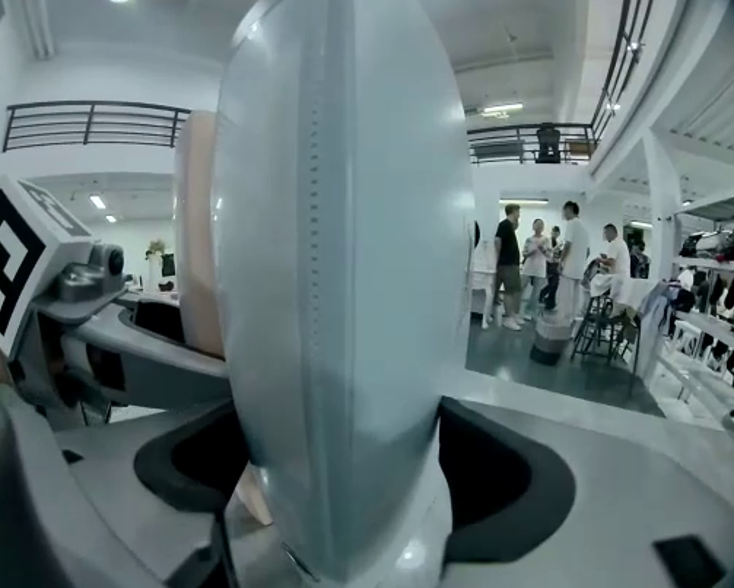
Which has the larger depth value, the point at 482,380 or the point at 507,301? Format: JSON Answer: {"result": "point at 507,301"}
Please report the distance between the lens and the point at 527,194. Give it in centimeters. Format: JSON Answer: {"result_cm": 382}
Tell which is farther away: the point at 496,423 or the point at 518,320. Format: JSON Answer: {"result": "point at 518,320"}
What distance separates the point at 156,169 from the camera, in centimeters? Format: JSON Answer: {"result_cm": 233}
